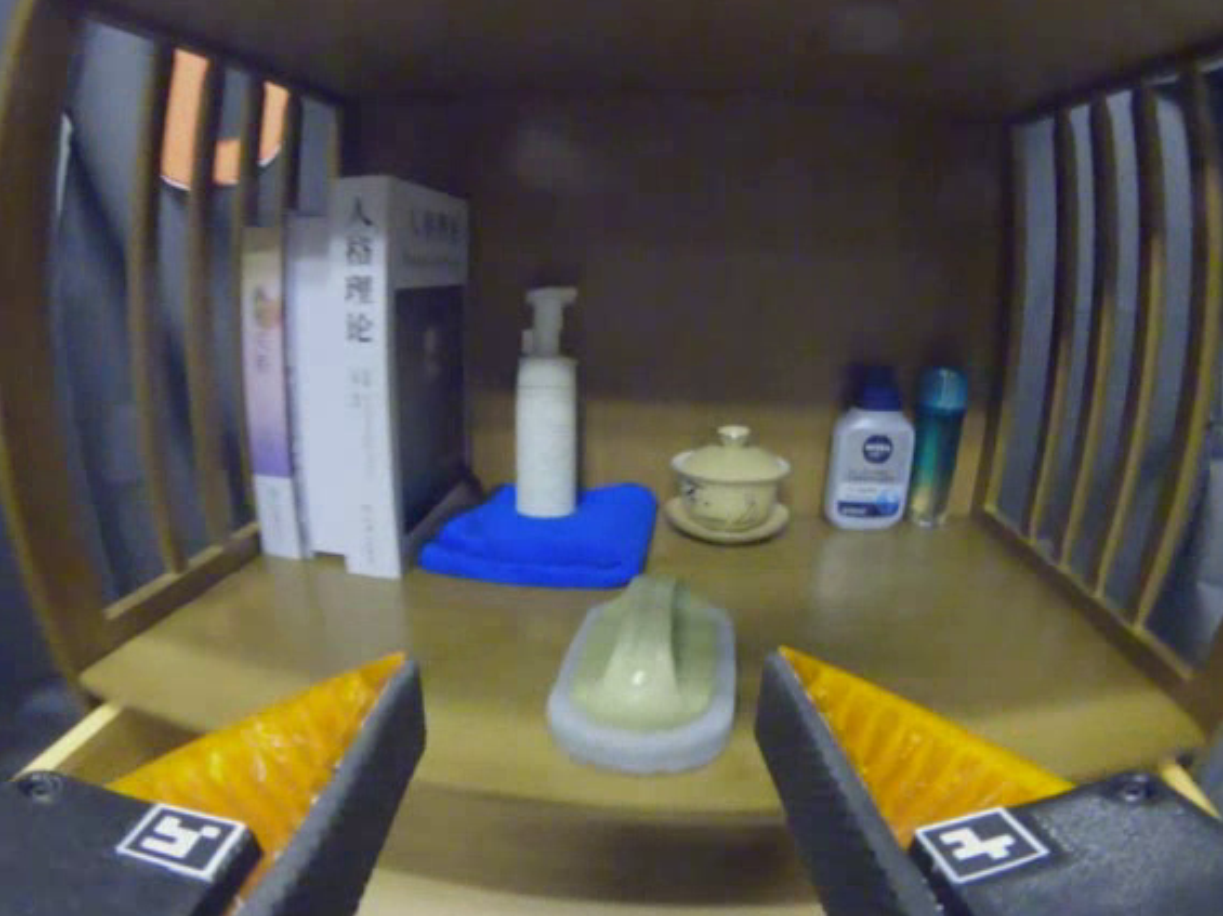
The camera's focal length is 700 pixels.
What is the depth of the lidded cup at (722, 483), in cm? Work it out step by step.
Actual span ≈ 7.6 cm
Endpoints: (675, 481), (787, 486)
Span in pixels = √((787 − 675)² + (486 − 481)²) = 112 px
Depth = focal length × actual span / span in pixels = 700 × 7.6 / 112 = 47.5 cm
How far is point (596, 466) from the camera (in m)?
0.546
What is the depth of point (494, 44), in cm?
37.1
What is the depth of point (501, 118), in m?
0.493
